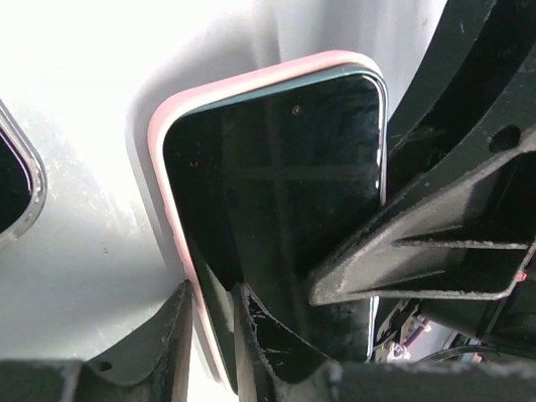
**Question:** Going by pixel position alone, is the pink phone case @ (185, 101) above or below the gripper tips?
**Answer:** above

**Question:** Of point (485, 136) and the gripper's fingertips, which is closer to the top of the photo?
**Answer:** point (485, 136)

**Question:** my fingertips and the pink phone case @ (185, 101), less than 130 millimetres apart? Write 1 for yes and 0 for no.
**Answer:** 1

